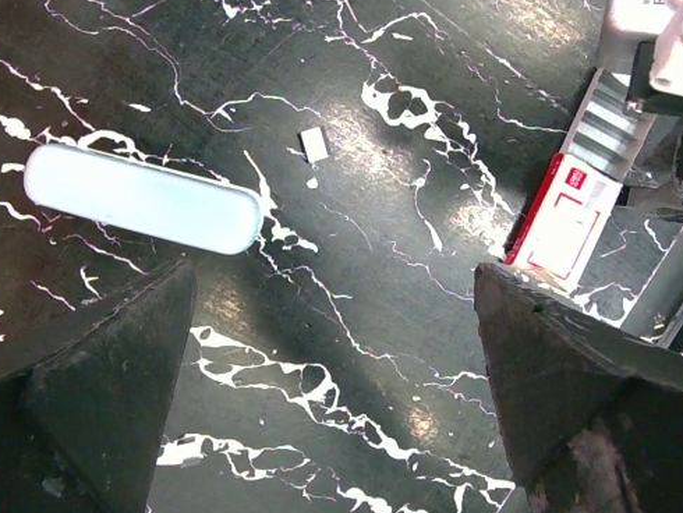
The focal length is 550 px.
Tell me the sideways distance I'd have to cover to line up with the small pale scrap near (312, 138).
Answer: left 12 millimeters
what's the forward distance to the small pale scrap near (312, 138) from the fingertips along the gripper's pointing direction
Answer: about 130 millimeters
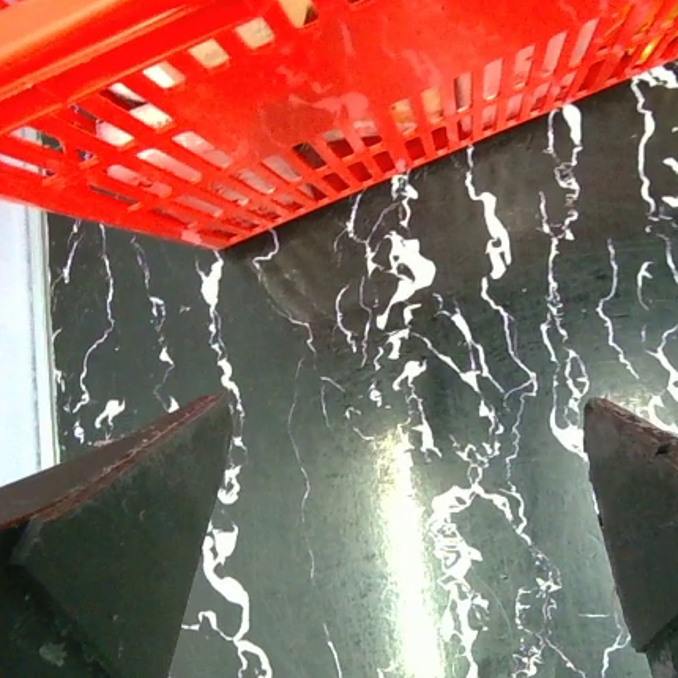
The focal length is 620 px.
Tell me the sideways distance I'd have to cover to line up with the red basket near (199, 98).
Answer: left 72 millimeters
what's the forward distance to the red basket near (199, 98) from the fingertips along the gripper's pointing direction
Answer: about 114 millimeters
